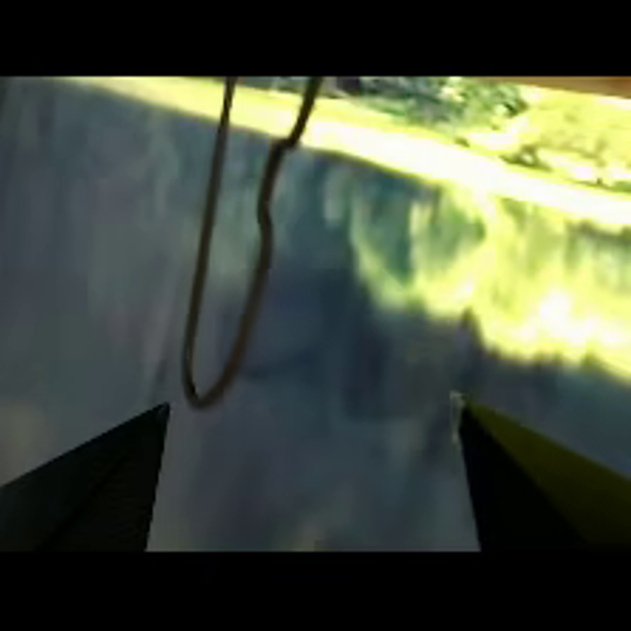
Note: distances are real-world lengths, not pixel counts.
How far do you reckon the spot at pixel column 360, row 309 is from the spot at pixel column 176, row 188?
0.094 m
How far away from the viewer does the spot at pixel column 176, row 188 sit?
0.288 m
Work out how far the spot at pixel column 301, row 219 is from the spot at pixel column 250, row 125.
0.045 m
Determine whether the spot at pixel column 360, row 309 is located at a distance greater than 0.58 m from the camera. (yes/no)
no
